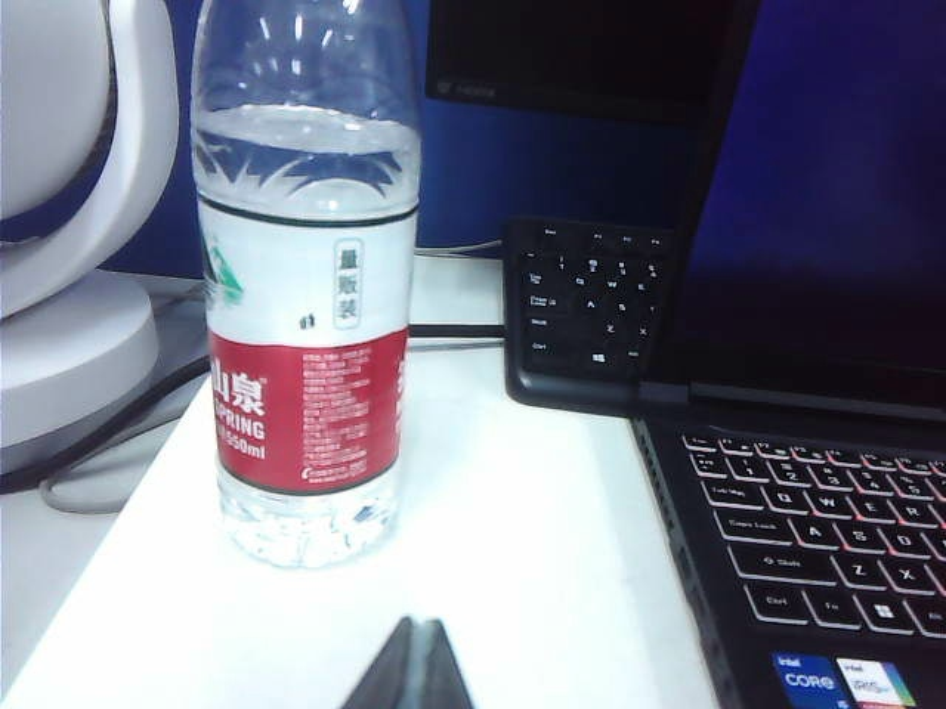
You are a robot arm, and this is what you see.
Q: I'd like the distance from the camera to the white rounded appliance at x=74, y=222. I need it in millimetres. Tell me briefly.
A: Its depth is about 346 mm.
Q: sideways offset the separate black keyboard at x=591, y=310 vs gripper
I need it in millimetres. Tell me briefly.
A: Approximately 68 mm to the right.
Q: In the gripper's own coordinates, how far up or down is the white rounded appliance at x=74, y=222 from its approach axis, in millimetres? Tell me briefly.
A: You'd move 28 mm down.
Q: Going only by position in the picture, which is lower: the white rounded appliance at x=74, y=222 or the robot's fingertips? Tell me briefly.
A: In the picture, the robot's fingertips appear lower than the white rounded appliance at x=74, y=222.
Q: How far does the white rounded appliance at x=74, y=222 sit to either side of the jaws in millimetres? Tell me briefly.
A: 204 mm to the left, more or less.
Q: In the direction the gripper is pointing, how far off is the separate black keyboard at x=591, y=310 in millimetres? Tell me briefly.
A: Close to 286 mm.
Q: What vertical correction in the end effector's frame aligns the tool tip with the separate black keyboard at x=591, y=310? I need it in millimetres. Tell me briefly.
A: Move the gripper 85 mm down.
